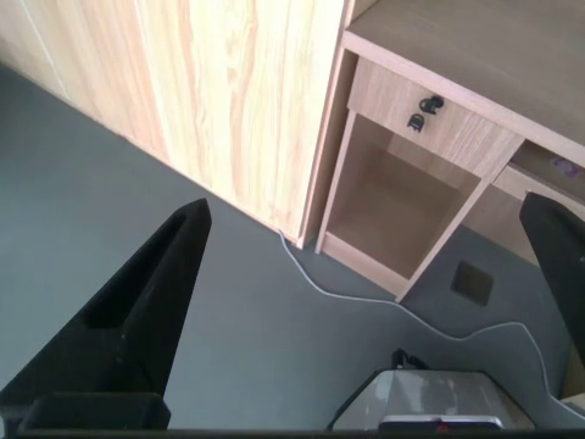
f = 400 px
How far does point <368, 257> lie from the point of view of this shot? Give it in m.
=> 1.062m, roughly.
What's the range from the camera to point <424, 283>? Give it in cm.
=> 117.2cm or so.
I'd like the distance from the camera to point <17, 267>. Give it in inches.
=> The depth is 43.8in.
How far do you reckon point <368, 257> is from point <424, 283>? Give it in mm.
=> Best guess: 239mm.
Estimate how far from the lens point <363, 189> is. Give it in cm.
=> 117.8cm from the camera.
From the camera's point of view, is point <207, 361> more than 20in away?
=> Yep
